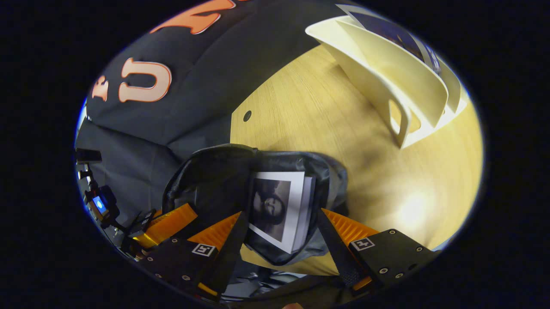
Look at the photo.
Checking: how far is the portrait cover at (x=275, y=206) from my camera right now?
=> 9.9 inches
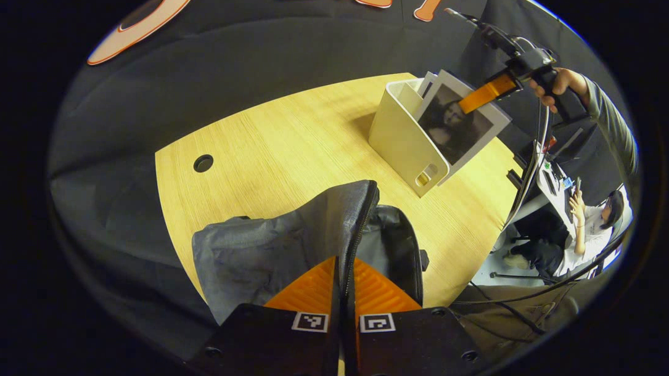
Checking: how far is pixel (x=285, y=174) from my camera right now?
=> 16.9 inches
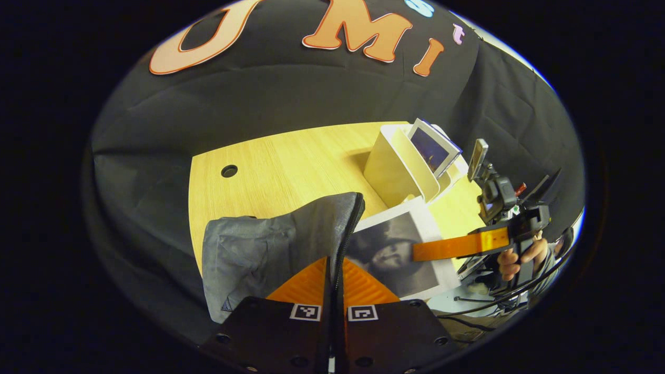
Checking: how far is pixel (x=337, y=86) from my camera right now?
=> 19.5 inches
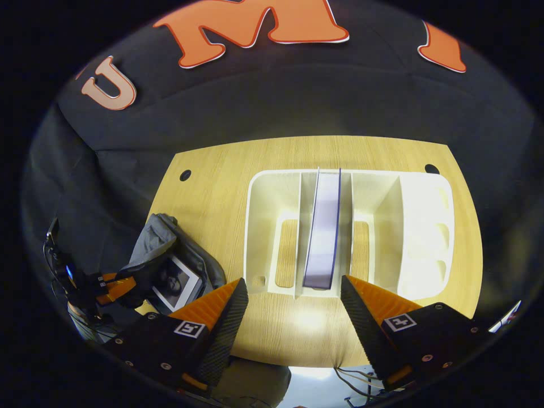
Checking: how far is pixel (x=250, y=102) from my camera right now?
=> 17.1 inches
